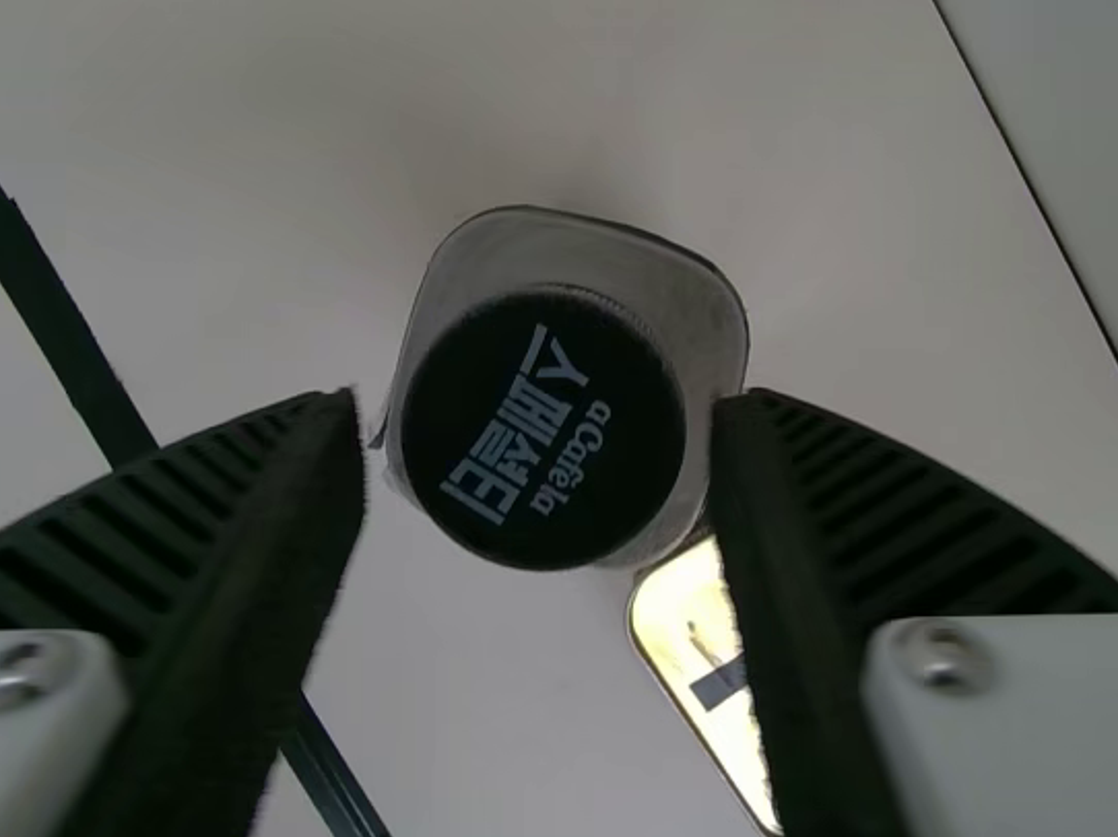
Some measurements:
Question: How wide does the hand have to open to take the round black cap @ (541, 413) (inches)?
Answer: 1.5 in.

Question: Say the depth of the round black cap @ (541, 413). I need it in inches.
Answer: 4.3 in.

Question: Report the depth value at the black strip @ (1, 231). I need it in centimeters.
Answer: 27.7 cm.

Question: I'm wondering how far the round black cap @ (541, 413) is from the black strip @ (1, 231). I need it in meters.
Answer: 0.265 m.

